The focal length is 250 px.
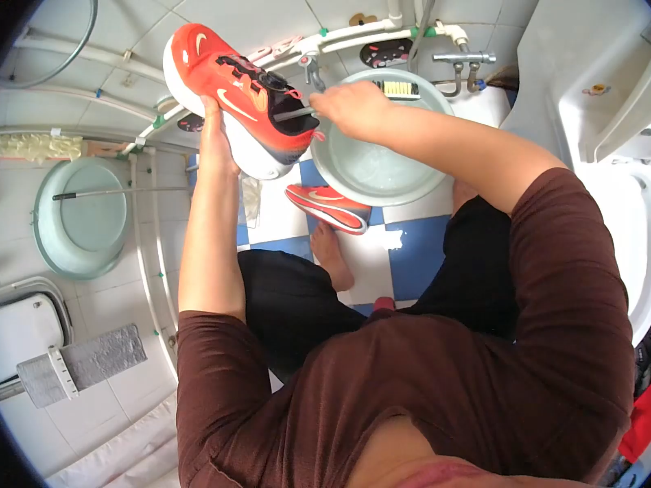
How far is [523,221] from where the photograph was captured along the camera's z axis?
0.608ft

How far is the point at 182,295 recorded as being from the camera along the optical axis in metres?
0.311

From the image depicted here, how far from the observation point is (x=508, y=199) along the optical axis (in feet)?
0.683

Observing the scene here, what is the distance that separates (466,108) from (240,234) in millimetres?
902

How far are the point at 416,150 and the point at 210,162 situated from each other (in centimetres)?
26.1

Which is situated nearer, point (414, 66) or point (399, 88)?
point (399, 88)

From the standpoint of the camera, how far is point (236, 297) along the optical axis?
1.098 feet

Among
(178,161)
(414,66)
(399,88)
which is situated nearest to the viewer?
(399,88)

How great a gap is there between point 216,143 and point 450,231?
0.393 m

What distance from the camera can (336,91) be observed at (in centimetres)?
29.9

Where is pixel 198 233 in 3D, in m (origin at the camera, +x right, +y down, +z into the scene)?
(-0.173, -0.013, 0.309)

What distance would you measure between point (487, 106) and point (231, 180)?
30.40 inches

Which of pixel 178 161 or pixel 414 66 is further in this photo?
pixel 178 161

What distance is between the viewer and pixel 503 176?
0.666 ft

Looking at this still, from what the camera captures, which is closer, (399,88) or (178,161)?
(399,88)

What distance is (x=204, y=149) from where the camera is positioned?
29.3 centimetres

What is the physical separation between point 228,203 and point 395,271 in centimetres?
53.8

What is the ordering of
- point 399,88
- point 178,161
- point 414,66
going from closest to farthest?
point 399,88 < point 414,66 < point 178,161

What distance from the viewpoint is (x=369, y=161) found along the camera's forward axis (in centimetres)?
72.0

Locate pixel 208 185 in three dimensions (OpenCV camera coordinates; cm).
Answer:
(-15.8, -7.8, 30.6)

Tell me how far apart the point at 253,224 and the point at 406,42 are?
29.08 inches

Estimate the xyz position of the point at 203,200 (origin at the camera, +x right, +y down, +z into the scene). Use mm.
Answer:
(-166, -58, 307)

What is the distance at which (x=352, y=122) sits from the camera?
0.954 feet
